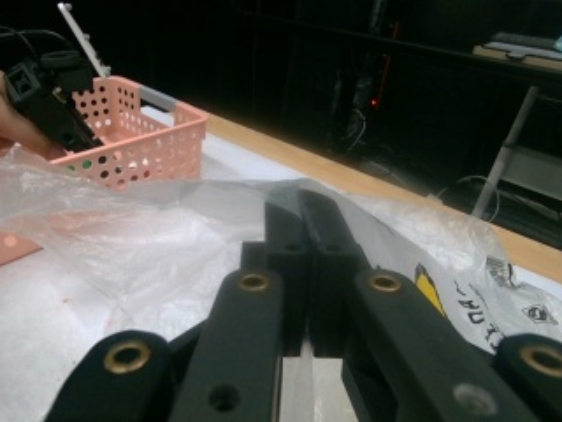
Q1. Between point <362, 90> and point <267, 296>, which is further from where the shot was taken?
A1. point <362, 90>

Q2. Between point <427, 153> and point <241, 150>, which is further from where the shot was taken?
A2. point <427, 153>

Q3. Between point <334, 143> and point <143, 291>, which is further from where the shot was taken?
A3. point <334, 143>

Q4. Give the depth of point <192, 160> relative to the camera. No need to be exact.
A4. around 17 inches

